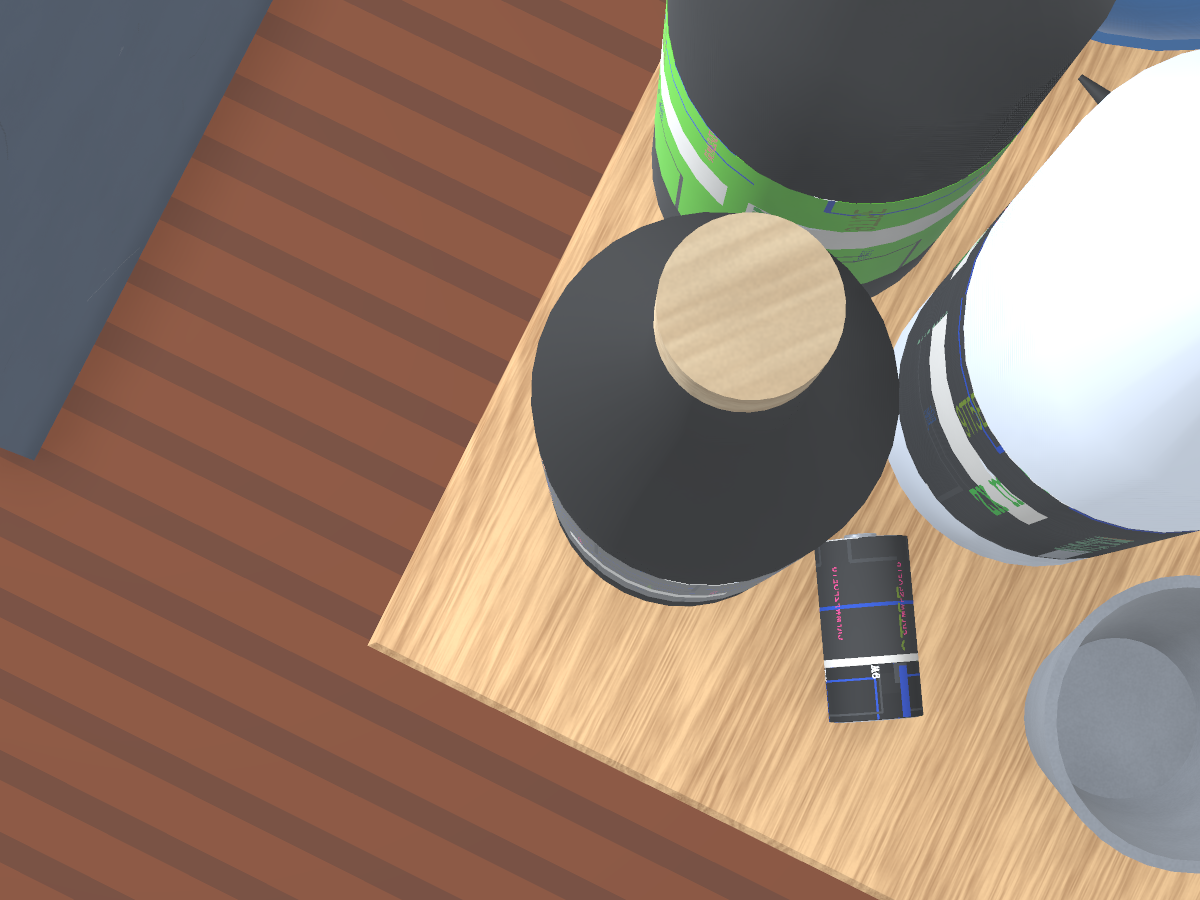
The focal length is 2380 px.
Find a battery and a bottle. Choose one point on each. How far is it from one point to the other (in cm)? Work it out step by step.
Battery: pixel (868, 628), depth ≈ 64.5 cm
Bottle: pixel (711, 404), depth ≈ 38.9 cm
Difference across the image ≈ 7.8 cm
Depth difference = 64.5 - 38.9 = 25.6 cm
Total distance = √(difference across the image² + depth difference²) = √(7.8² + 25.6²) = 26.8 cm
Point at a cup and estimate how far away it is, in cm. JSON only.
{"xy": [1128, 722], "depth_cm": 66.4}
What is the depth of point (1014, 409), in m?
0.488
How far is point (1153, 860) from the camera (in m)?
0.577
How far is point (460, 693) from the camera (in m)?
1.339
